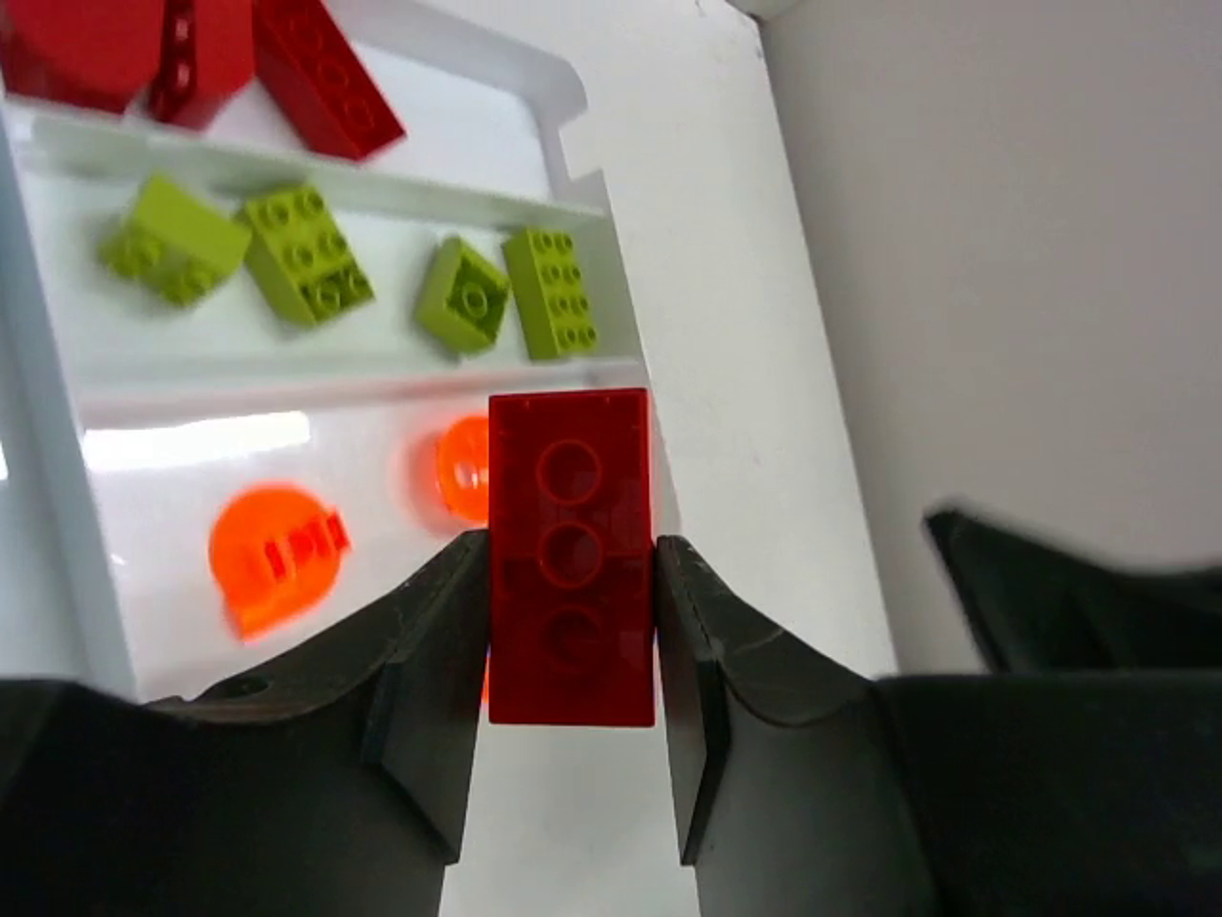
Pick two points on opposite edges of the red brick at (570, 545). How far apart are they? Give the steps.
Physical size ≈ 6.2 cm
Opposite edges: (569, 393), (572, 725)
Size in pixels = √((572 - 569)² + (725 - 393)²) = 332 px
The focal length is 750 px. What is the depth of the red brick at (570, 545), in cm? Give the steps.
Depth = focal length · physical size / size in pixels = 750 · 6.2 / 332 = 14.0 cm
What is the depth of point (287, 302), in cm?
26.8
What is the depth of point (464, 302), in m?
0.320
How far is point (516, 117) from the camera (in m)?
0.399
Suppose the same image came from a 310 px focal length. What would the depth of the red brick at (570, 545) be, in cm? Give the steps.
Depth = focal length · physical size / size in pixels = 310 · 6.2 / 332 = 5.8 cm
